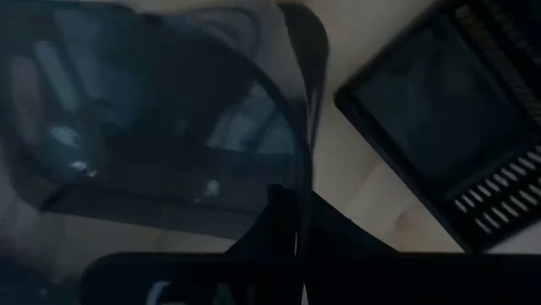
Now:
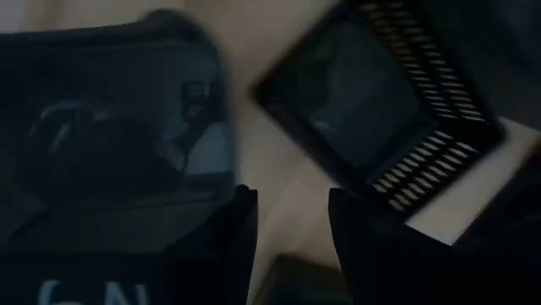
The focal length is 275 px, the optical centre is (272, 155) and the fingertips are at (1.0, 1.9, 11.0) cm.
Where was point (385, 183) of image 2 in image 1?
[468, 201]
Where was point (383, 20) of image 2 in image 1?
[477, 24]
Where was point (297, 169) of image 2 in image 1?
[371, 175]
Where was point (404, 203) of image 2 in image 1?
[492, 225]
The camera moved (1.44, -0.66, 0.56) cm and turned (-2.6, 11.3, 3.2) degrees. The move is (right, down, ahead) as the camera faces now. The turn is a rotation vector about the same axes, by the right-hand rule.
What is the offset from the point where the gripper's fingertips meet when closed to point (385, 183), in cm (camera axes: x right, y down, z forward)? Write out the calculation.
Match in image 1: (468, 201)
Lens distortion: small, but the point shifts too little to triangulate reliably
Depth ≈ 24.8 cm
Right of the camera = (x - centre x) × depth / focal length = (385 - 272) × 24.8 / 275 = 10.2 cm
Down from the camera = (y - centre y) × depth / focal length = (183 - 155) × 24.8 / 275 = 2.5 cm
From the fingertips = (right, down, depth) - fingertips = (10.2, 2.5, 24.8) - (1.0, 1.9, 11.0) = (9.2, 0.6, 13.8) cm
Between the fingers? no
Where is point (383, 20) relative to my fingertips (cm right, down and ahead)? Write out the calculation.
Match in image 1: (477, 24)
Lens distortion: small
Corrected for the turn = (477, 24) rotated by (2.6, -11.3, -3.2) degrees = (399, 15)
Disparity in x = 399 - 383 = 16 px
Pixels from centre = 399 - 272 = 127 px
Depth = (focal length × move right - pixels from centre × move ahead) / disparity = (275 × 1.44 - 127 × 0.56) / 16 = (396 - 71.12) / 16 = 324.88 / 16 = 20.3 cm
Right of the camera = (x - centre x) × depth / focal length = (383 - 272) × 20.3 / 275 = 8.2 cm
Down from the camera = (y - centre y) × depth / focal length = (20 - 155) × 20.3 / 275 = -10.0 cm
From the fingertips = (right, down, depth) - fingertips = (8.2, -10.0, 20.3) - (1.0, 1.9, 11.0) = (7.2, -11.9, 9.3) cm
Between the fingers? no
